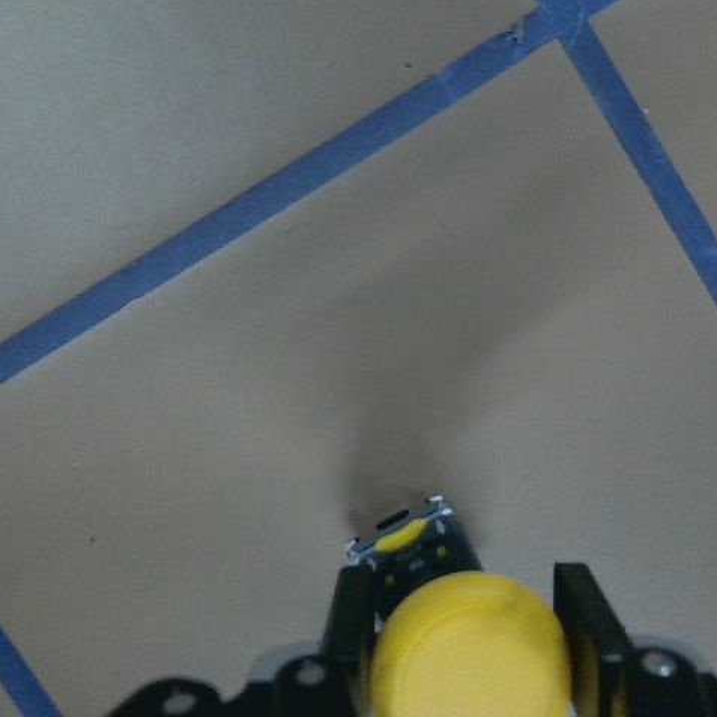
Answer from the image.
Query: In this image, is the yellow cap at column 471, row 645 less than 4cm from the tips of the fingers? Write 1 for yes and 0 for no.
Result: 1
